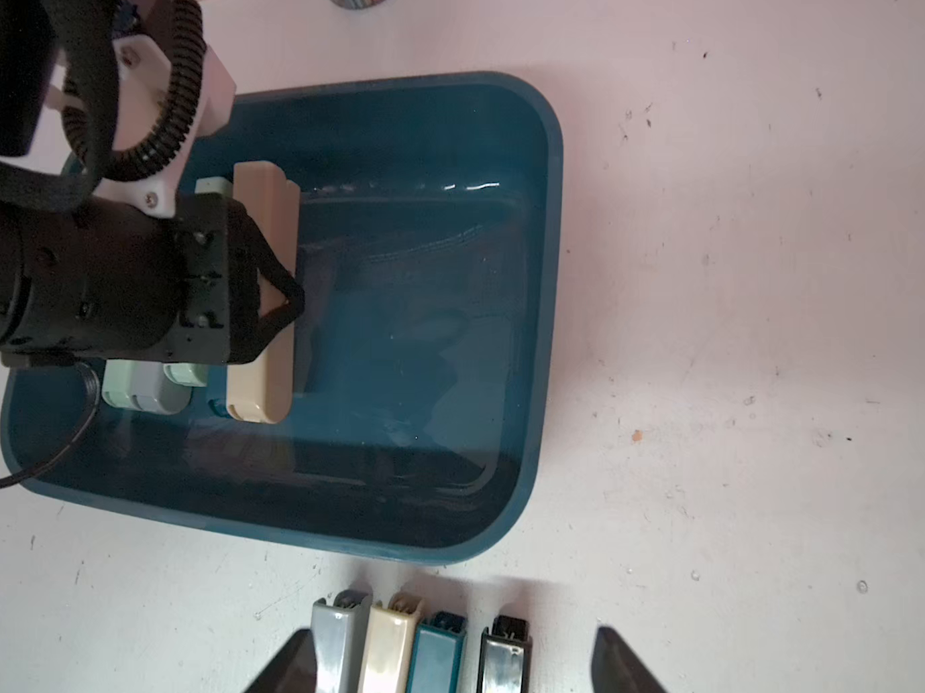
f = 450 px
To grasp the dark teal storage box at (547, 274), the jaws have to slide right.
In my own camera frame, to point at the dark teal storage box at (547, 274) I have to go up.
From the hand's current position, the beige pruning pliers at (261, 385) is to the left.
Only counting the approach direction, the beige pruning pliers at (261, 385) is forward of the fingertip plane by 7 in.
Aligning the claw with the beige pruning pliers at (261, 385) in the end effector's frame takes 5 in to the left and 1 in down.
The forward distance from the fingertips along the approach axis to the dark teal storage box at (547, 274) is 6 in.
